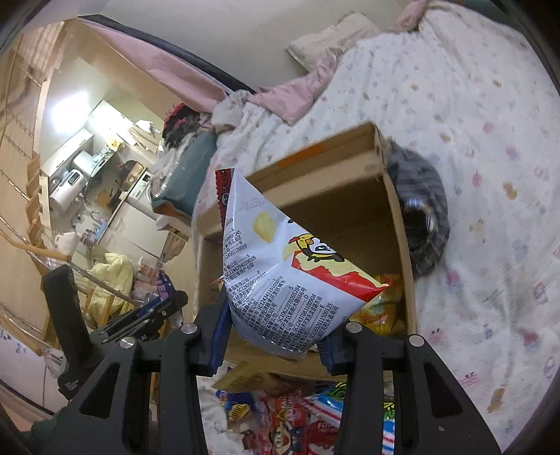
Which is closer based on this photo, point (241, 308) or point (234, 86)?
point (241, 308)

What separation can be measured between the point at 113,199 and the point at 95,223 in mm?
418

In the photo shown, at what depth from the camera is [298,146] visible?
53.5 centimetres

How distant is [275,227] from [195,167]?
657 millimetres

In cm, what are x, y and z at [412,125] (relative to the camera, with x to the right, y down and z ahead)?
(26.8, -20.4, 30.9)

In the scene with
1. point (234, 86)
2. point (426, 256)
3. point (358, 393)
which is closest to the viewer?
point (358, 393)

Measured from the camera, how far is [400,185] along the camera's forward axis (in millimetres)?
235

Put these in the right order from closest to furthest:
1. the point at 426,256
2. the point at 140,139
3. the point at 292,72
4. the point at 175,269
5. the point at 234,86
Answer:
the point at 426,256 < the point at 234,86 < the point at 292,72 < the point at 175,269 < the point at 140,139

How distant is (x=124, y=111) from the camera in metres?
2.184

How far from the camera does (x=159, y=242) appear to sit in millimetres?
2495

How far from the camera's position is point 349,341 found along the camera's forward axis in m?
0.072

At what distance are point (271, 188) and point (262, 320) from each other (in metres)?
0.369

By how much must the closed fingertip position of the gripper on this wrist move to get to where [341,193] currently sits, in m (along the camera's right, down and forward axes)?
(0.069, -0.076, 0.077)

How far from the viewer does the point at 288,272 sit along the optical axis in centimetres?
8.3

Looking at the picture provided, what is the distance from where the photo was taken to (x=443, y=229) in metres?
0.179

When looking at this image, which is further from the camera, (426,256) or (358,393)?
(426,256)

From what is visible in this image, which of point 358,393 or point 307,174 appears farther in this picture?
point 307,174

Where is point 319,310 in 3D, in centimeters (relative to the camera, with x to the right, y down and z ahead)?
(1.8, 2.9, 7.5)

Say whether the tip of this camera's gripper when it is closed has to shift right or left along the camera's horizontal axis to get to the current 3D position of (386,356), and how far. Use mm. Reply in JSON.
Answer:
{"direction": "right", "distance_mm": 42}

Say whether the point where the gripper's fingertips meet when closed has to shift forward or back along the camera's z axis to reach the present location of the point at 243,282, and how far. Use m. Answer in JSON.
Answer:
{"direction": "back", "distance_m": 0.043}

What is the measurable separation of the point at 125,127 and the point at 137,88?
1509 mm

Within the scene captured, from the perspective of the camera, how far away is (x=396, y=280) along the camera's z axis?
0.617 ft

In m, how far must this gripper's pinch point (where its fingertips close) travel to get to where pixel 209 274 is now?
0.217

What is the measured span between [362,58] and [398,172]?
0.608 metres

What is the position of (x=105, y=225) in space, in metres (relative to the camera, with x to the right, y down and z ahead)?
(-1.953, -0.090, 1.993)

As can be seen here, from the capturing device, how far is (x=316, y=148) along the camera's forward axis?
35.4 centimetres

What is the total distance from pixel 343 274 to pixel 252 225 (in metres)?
0.045
